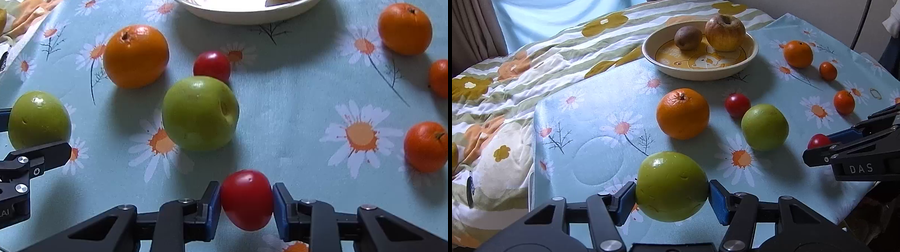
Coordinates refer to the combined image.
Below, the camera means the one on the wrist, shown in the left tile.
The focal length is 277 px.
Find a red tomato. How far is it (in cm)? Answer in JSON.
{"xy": [246, 200], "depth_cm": 12.9}
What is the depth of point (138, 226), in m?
0.088
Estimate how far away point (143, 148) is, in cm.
21.2
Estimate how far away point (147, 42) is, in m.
0.214
